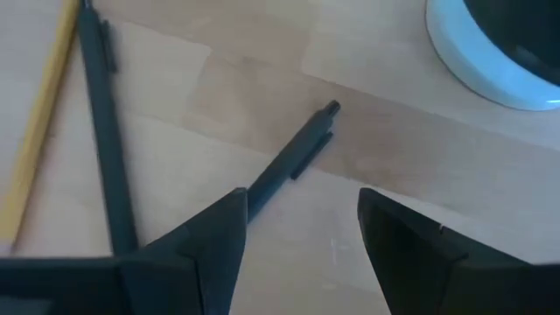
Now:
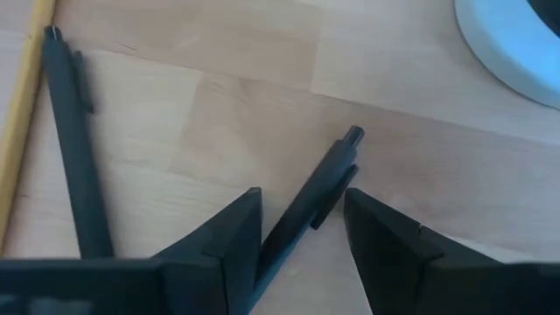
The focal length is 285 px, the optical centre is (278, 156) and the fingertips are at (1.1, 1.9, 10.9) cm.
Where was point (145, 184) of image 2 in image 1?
[157, 133]
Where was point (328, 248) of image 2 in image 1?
[304, 195]
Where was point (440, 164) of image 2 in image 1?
[399, 137]
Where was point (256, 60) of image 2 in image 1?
[258, 43]
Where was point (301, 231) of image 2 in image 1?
[281, 181]
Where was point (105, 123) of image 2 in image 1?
[126, 82]
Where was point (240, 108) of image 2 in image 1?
[240, 80]
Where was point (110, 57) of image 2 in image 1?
[134, 28]
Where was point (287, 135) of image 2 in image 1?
[277, 103]
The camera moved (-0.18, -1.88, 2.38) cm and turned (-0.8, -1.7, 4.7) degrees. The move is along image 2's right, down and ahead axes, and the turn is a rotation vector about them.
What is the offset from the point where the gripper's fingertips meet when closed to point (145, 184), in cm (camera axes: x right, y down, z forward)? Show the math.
In image 1: (157, 133)
Lens distortion: small
With the camera's turn undone = (157, 133) rotated by (0.8, 1.7, -4.7) degrees = (165, 139)
Disparity in y = 139 − 184 = -45 px
Pixels from centre = 139 − 156 = -17 px
Depth = (focal length × move down − pixels from centre × move ahead) ÷ disparity = (285 × (-1.88) − (-17) × 2.38) ÷ (-45) = (-535.8 − (-40.46)) ÷ (-45) = -495.34 ÷ (-45) = 11.0 cm
Right of the camera = (x − centre x) × depth ÷ focal length = (145 − 278) × 11.0 ÷ 285 = -5.1 cm
Down from the camera = (y − centre y) × depth ÷ focal length = (184 − 156) × 11.0 ÷ 285 = 1.1 cm
Offset = (right, down, depth) − fingertips = (-5.1, 1.1, 11.0) − (1.1, 1.9, 10.9) = (-6.2, -0.8, 0.1) cm
Between the fingers? no
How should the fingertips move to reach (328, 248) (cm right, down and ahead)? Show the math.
In image 1: (304, 195)
Lens distortion: small
With the camera's turn undone = (304, 195) rotated by (0.8, 1.7, -4.7) degrees = (315, 188)
Disparity in y = 188 − 248 = -60 px
Pixels from centre = 188 − 156 = 32 px
Depth = (focal length × move down − pixels from centre × move ahead) ÷ disparity = (285 × (-1.88) − 32 × 2.38) ÷ (-60) = (-535.8 − 76.16) ÷ (-60) = -611.96 ÷ (-60) = 10.2 cm
Right of the camera = (x − centre x) × depth ÷ focal length = (328 − 278) × 10.2 ÷ 285 = 1.8 cm
Down from the camera = (y − centre y) × depth ÷ focal length = (248 − 156) × 10.2 ÷ 285 = 3.3 cm
Offset = (right, down, depth) − fingertips = (1.8, 3.3, 10.2) − (1.1, 1.9, 10.9) = (0.7, 1.4, -0.7) cm
Between the fingers? maybe
